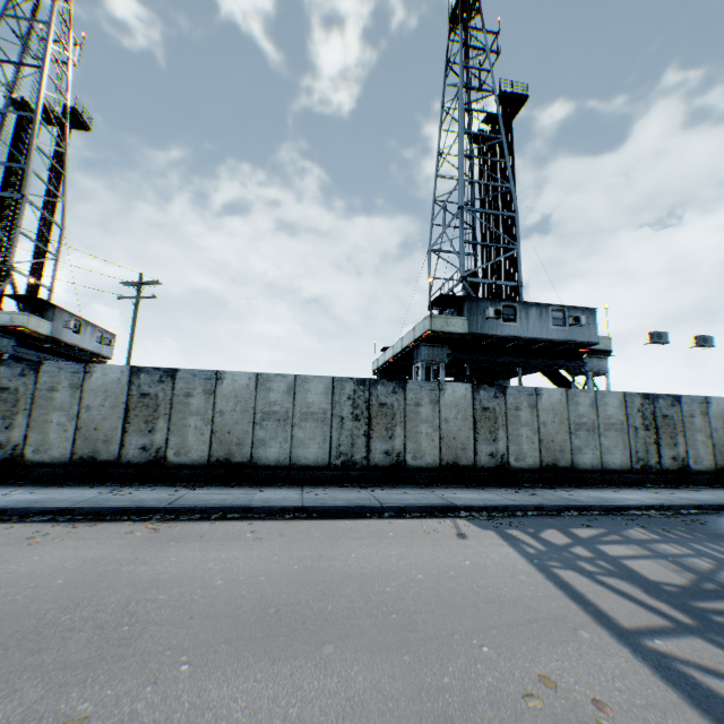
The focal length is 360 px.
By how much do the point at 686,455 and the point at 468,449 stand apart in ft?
28.8

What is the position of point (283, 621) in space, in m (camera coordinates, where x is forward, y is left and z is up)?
(3.74, 0.81, -2.69)

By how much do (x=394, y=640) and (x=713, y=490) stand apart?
602 inches

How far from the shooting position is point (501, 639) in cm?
354

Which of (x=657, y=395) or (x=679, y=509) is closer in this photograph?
(x=679, y=509)

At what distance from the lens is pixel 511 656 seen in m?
3.28

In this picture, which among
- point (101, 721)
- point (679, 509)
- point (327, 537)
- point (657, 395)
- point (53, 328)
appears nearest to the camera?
point (101, 721)

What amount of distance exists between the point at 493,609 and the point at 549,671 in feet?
3.52

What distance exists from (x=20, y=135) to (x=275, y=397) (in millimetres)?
33229

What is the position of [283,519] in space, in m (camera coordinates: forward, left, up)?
(7.78, 1.69, -3.39)

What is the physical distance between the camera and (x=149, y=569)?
4.96m

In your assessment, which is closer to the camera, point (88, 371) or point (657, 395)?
point (88, 371)

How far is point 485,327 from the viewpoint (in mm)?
17156

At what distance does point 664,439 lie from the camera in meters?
13.7

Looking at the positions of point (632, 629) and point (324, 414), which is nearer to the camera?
point (632, 629)

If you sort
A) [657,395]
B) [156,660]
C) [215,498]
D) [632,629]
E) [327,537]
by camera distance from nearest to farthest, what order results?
[156,660]
[632,629]
[327,537]
[215,498]
[657,395]

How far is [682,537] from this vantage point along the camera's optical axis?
732 cm

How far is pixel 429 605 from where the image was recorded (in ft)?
13.7

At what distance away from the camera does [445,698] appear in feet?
8.99

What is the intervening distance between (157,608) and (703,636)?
5.72m

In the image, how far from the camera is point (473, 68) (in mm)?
25859

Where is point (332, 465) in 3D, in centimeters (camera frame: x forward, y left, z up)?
(1145, 95, -327)

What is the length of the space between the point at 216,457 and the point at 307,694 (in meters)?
9.11
